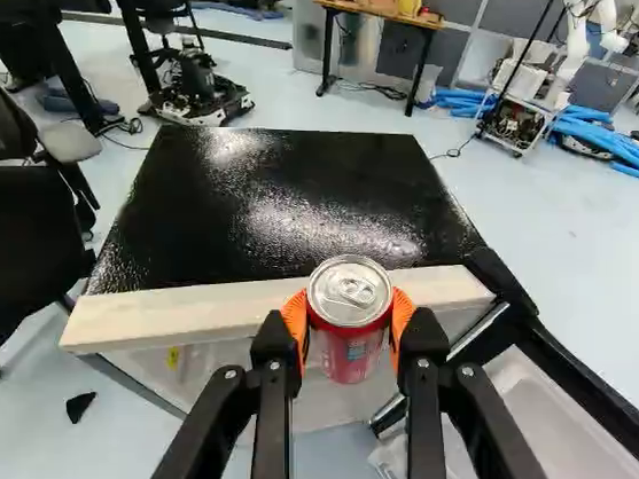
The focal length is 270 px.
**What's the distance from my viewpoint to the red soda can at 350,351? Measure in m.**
0.179 meters.

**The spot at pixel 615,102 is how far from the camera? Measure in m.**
2.561 meters.

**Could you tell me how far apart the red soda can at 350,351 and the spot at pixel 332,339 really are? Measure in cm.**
1.8 centimeters.

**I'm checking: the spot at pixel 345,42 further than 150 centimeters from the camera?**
Yes.

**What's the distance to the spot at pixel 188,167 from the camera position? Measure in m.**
0.433 meters.

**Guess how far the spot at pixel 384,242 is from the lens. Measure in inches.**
13.8 inches.

